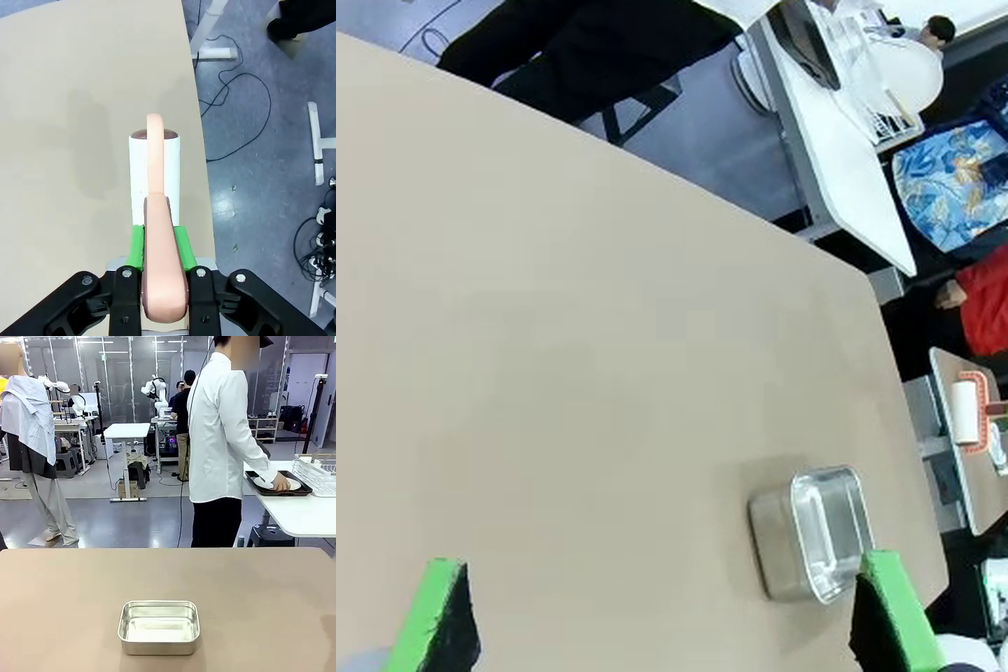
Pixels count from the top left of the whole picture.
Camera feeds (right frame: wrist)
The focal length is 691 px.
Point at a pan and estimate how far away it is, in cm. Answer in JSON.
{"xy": [812, 531], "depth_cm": 66.1}
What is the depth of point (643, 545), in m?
0.520
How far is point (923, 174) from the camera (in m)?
1.885
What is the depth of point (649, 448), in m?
0.563
